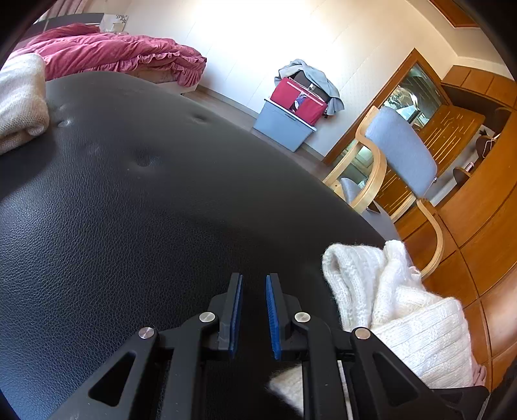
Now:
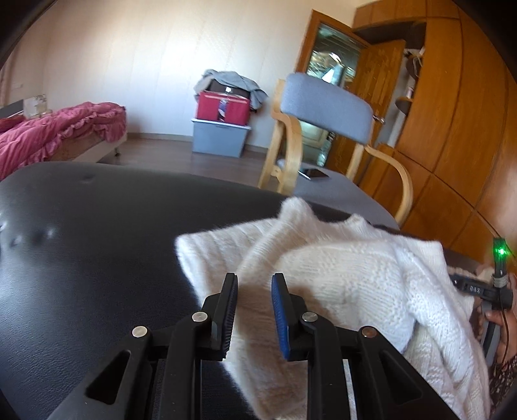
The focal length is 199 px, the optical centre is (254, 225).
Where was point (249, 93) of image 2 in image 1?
[329, 98]
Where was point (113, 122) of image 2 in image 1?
[191, 68]
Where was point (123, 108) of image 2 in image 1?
[205, 60]
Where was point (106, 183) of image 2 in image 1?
[225, 136]
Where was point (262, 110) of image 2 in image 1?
[332, 118]
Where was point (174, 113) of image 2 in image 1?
[249, 85]
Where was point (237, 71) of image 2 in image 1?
[326, 73]
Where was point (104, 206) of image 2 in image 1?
[232, 164]
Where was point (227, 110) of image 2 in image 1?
[302, 104]
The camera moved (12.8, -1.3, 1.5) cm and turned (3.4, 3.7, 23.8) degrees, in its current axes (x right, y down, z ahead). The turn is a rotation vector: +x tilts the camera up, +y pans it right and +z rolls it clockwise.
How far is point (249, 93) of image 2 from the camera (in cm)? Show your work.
Same point in image 1: (329, 98)
Lens distortion: too large to triangulate
Depth by eye ~ 155.7 cm
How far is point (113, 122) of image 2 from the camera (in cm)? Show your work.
Same point in image 1: (191, 68)
Lens distortion: too large to triangulate
Depth by eye ~ 110.4 cm
